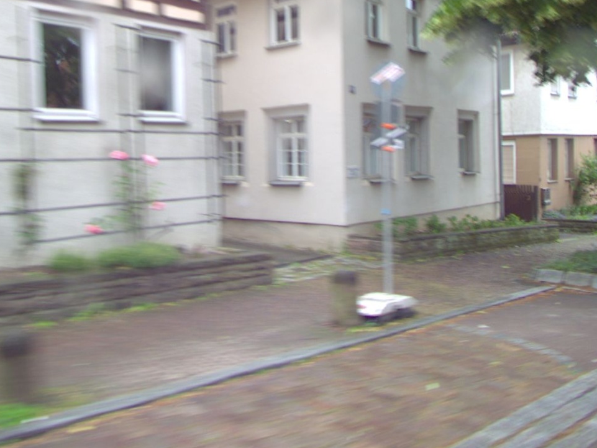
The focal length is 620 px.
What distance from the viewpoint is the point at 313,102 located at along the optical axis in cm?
1163

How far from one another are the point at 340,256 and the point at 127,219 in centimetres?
459

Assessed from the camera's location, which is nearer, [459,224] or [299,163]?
[299,163]

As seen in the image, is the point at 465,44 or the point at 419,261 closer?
the point at 465,44

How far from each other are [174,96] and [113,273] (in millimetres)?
3169

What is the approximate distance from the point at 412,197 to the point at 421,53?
9.65 feet

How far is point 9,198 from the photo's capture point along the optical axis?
639cm

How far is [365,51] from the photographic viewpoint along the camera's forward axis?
1160 cm

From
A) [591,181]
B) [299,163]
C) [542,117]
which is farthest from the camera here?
[591,181]

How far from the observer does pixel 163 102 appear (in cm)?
907

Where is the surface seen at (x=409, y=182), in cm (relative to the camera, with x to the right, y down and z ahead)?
(224, -82, 1306)

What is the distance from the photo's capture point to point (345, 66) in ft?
36.5

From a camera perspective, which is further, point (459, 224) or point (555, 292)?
point (459, 224)

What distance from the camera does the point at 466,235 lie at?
12.4 meters

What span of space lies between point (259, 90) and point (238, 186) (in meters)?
2.00

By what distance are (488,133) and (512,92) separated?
4282 millimetres

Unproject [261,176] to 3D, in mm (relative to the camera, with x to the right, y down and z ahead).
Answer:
(-765, -933, 12621)

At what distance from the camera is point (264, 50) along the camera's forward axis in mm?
12245

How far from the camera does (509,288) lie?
8786mm

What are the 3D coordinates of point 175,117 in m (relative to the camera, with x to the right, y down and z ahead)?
(-1.72, -1.44, 8.42)

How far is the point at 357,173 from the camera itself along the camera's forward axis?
11.5 metres

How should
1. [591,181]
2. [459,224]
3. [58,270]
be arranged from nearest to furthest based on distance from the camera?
[58,270] < [459,224] < [591,181]

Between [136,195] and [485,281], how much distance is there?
16.8ft
